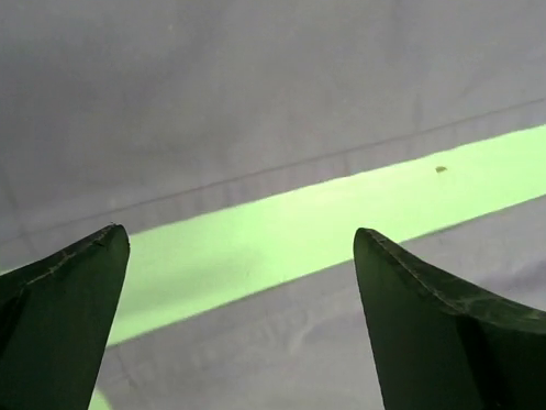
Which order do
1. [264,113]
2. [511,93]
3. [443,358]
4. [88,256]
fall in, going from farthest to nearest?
1. [511,93]
2. [264,113]
3. [88,256]
4. [443,358]

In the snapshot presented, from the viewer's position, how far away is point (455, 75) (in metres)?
0.236

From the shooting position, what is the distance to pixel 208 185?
0.226 m

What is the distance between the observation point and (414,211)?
0.263 meters

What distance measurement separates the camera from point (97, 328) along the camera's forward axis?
0.124 meters

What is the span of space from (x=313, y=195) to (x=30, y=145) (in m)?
0.147

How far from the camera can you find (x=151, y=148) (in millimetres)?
212

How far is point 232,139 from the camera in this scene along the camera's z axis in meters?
0.220

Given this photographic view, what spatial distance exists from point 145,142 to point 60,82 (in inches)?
1.83

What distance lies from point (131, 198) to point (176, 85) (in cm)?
6.2

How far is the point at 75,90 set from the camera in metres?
0.194

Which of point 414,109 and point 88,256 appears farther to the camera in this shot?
point 414,109

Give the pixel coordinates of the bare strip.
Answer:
(352, 224)

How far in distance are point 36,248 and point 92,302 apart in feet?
0.393

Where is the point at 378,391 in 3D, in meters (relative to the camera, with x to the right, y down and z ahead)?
(0.075, 0.133, 0.314)

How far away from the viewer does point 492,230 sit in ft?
0.928

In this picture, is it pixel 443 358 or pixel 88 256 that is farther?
pixel 88 256

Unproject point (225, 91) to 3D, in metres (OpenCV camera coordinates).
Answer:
(-0.023, -0.056, 0.211)
